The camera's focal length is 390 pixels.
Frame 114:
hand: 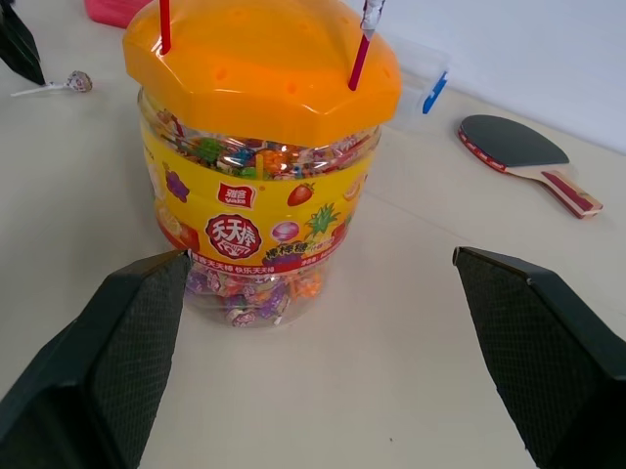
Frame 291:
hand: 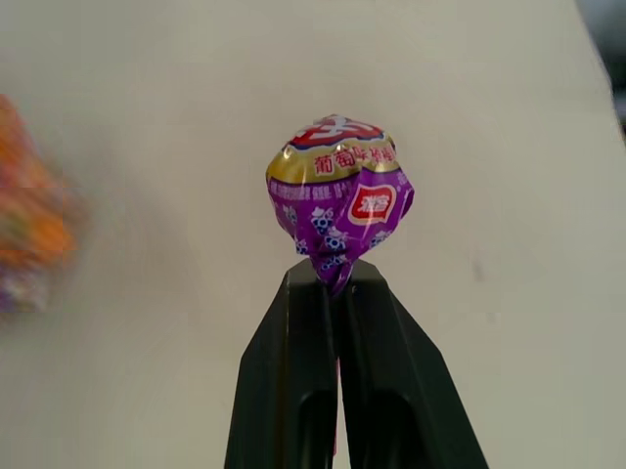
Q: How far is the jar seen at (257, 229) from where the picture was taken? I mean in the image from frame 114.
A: About 201 millimetres.
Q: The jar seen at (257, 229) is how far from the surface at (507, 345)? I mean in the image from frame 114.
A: About 143 millimetres.
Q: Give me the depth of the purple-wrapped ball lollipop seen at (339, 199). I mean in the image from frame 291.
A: About 77 millimetres.
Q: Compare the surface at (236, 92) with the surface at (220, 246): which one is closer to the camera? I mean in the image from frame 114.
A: The surface at (236, 92).
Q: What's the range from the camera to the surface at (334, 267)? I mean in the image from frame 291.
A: About 80 millimetres.
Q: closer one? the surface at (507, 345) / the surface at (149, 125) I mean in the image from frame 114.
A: The surface at (507, 345).
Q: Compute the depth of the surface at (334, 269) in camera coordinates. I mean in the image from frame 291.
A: About 80 millimetres.
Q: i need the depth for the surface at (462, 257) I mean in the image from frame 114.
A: About 101 millimetres.
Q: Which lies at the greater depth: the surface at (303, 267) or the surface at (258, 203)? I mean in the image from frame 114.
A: The surface at (303, 267).
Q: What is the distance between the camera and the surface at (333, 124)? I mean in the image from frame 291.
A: About 90 millimetres.
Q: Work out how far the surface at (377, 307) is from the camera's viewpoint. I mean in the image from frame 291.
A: About 75 millimetres.
